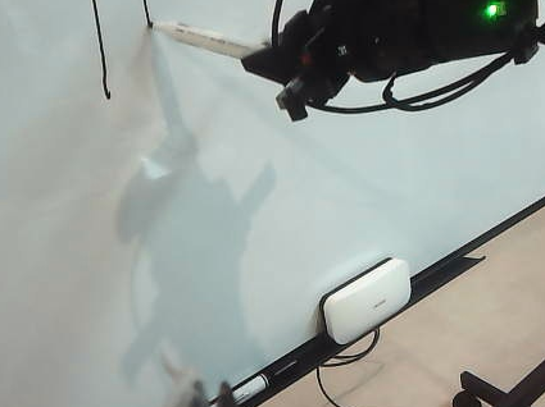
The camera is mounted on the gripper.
How far does pixel 459,283 lie from the point of view of this shot?
About 192.8 cm
How far does pixel 480,369 lie from the point of view of this shot?
About 156.7 cm
How far does pixel 327,273 lie from the point of view of this shot?
About 68.2 cm
How far does pixel 244,94 lie from the point of view of this shot?
About 55.6 cm
How far does pixel 45,287 lie from the point of view of this shot?
About 49.2 cm
